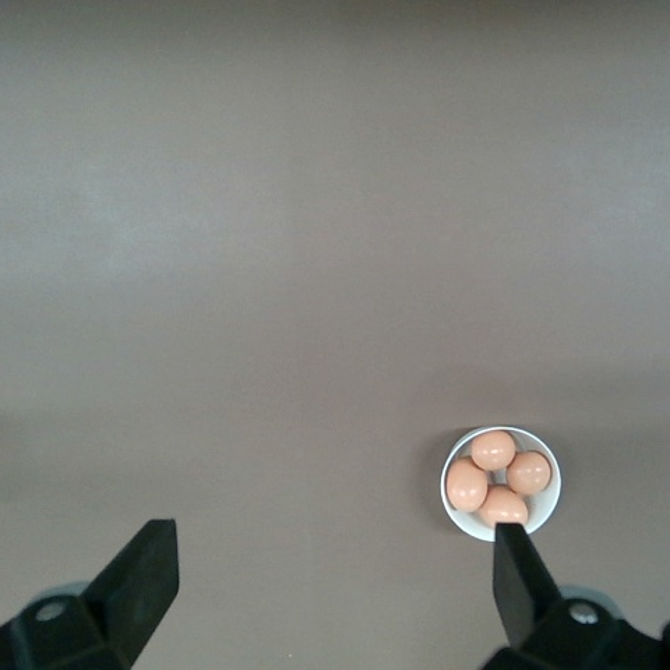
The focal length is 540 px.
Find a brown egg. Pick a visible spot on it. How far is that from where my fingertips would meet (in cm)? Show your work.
Where the fingertips would meet: pixel (340, 533), depth: about 16.4 cm
Brown egg: pixel (466, 480), depth: about 52.7 cm
Forward = object depth - fingertip depth = 52.7 - 16.4 = 36.3 cm
Right of the fingertips: about 10.0 cm
Down from the fingertips: about 8.1 cm
Straight-line distance = sqrt(forward^2 + right^2 + down^2) = sqrt(36.3^2 + 10.0^2 + 8.1^2) = 38.5 cm
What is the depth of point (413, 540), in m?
0.584
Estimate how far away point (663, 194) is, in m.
0.537
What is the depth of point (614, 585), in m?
0.589
